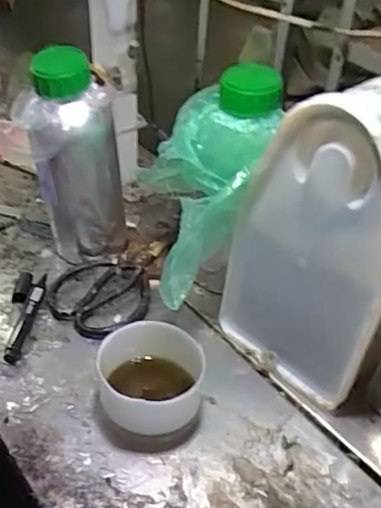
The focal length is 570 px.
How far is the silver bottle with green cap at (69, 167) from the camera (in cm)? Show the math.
Edge pixels: (41, 49), (109, 257)
True size ≈ 23.2 cm
Size in pixels = √((109 − 41)² + (257 − 49)²) = 219 px
Distance from the camera = focal length × true size ÷ size in pixels = 570 × 23.2 ÷ 219 = 60.4 cm
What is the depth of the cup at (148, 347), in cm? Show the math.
Edge pixels: (150, 320), (150, 436)
True size ≈ 10.2 cm
Size in pixels = 436 − 320 = 116 px
Distance from the camera = focal length × true size ÷ size in pixels = 570 × 10.2 ÷ 116 = 50.1 cm
